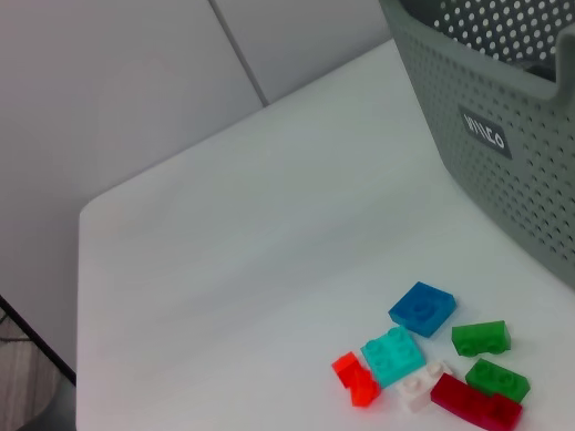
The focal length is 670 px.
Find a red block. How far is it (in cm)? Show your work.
Location: (495, 413)
Opposite edges: (434, 387), (518, 423)
Size in the image = sqrt((518 - 434)^2 + (423 - 387)^2) = 91 px
Actual size ≈ 4.9 cm
Depth = focal length * actual size / size in the image = 670 * 4.9 / 91 = 36.1 cm
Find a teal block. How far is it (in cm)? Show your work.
Location: (392, 355)
Opposite edges: (371, 368), (415, 342)
Size in the image = sqrt((415 - 371)^2 + (368 - 342)^2) = 51 px
Actual size ≈ 3.1 cm
Depth = focal length * actual size / size in the image = 670 * 3.1 / 51 = 40.7 cm
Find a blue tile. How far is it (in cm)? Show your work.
Location: (422, 310)
Opposite edges: (405, 327), (441, 291)
Size in the image = sqrt((441 - 405)^2 + (327 - 291)^2) = 51 px
Actual size ≈ 3.5 cm
Depth = focal length * actual size / size in the image = 670 * 3.5 / 51 = 46.0 cm
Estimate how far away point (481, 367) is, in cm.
38.0
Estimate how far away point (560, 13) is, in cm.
56.4
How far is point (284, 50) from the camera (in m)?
0.80
